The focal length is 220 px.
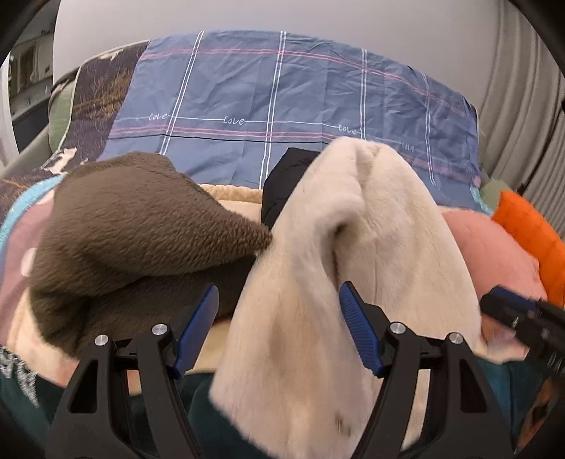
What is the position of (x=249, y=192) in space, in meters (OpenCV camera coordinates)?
(-0.062, -0.077, 0.431)

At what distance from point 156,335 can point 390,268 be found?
0.173 meters

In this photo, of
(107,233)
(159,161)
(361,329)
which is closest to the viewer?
(361,329)

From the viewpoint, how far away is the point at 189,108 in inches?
22.37

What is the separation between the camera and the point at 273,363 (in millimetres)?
131

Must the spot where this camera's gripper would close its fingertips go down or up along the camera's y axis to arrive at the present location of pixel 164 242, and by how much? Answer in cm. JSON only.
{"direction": "up", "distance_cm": 2.6}

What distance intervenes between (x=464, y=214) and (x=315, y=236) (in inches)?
15.99

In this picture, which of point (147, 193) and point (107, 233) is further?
point (147, 193)

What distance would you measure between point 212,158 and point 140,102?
0.369 meters

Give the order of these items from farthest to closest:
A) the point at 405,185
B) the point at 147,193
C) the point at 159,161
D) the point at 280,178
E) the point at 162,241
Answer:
1. the point at 280,178
2. the point at 159,161
3. the point at 405,185
4. the point at 147,193
5. the point at 162,241

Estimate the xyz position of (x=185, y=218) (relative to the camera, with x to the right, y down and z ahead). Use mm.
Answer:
(-77, -10, 164)

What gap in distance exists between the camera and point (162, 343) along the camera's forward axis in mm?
65

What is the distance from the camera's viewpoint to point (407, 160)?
658 millimetres

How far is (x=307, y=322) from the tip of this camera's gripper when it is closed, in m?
0.035

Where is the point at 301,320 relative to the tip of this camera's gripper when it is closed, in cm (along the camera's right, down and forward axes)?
(1.5, 2.7, 1.0)

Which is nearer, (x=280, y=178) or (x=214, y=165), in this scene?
(x=280, y=178)

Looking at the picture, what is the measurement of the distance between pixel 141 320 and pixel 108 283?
0.133 ft

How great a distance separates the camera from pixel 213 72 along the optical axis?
55.9 cm

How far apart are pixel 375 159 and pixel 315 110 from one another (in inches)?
20.21

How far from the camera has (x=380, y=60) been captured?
587 millimetres

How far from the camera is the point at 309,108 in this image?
61.9cm

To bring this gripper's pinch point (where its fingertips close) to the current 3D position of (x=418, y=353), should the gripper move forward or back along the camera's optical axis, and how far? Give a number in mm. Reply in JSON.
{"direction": "back", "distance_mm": 75}

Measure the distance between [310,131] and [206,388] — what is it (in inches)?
26.64

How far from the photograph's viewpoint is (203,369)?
0.477 ft

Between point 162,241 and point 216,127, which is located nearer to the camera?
point 162,241

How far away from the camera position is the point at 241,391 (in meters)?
0.117

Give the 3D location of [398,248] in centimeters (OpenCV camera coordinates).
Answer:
(10.5, 1.6, 17.0)
